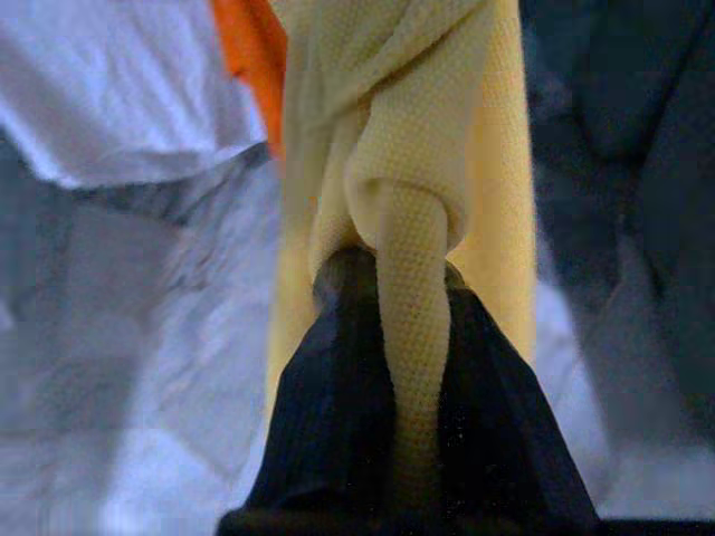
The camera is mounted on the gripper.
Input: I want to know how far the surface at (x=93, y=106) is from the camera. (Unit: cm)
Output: 56.2 cm
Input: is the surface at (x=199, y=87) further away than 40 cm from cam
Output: Yes
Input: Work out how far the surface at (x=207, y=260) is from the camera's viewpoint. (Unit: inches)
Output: 33.8 in
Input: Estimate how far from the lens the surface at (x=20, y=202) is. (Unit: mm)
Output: 1003 mm
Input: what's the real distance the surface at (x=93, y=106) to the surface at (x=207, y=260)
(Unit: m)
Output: 0.357 m
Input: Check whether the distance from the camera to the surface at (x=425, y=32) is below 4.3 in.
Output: Yes
